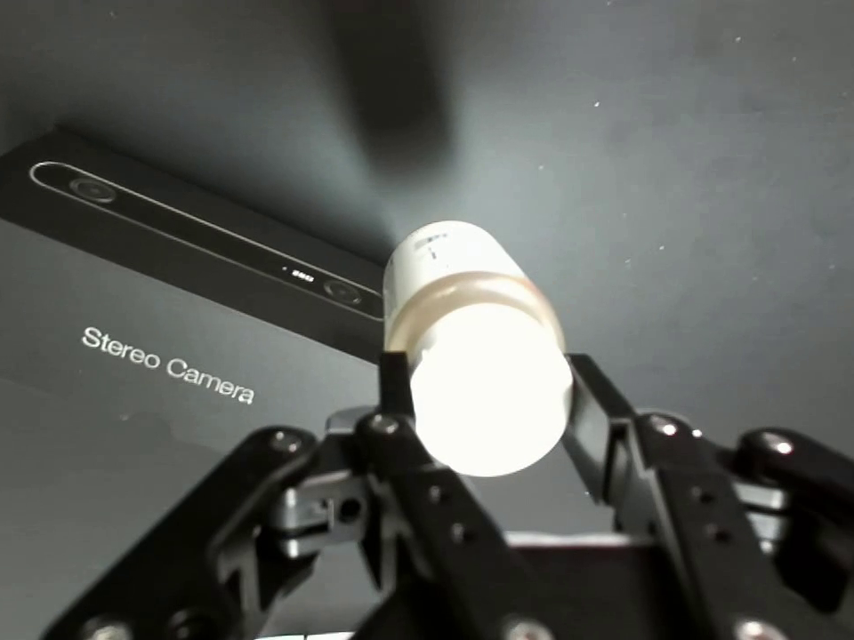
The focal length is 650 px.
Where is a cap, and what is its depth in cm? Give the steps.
Pixel: (491, 399)
Edges: (491, 304), (491, 476)
Apparent size = 476 - 304 = 172 px
True size ≈ 4.4 cm
Depth = focal length · true size / apparent size = 650 · 4.4 / 172 = 16.6 cm
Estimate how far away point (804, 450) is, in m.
0.116
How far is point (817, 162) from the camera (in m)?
0.328
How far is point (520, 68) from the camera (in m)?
0.308
